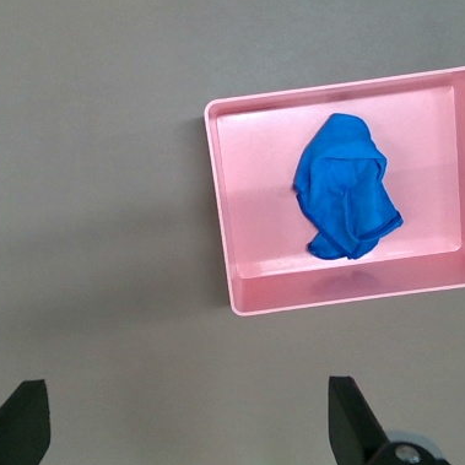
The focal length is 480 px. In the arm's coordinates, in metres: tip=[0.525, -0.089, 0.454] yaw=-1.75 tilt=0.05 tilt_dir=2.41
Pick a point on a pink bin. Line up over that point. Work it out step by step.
Pink bin: at (225, 214)
Spot straight below the gripper: (217, 204)
Error right in the image ~ 0.010 m
Error up in the image ~ -0.005 m
Image right, in the arm's axes = (cos(yaw), sin(yaw)) = (cos(-1.75), sin(-1.75)) = (-0.178, -0.984)
Image up, in the arm's axes = (-sin(yaw), cos(yaw)) = (0.984, -0.178)
Move = error right * image right + error up * image up = 0.010 * (-0.178, -0.984) + (-0.005) * (0.984, -0.178) = (-0.007, -0.009) m
New position = tip + move = (0.525, -0.089) + (-0.007, -0.009) = (0.518, -0.098) m
Distance to move = sqrt((-0.007)**2 + (-0.009)**2) = 0.011 m
Already lined up (within 0.02 m)? 0.011 < 0.02, so yes
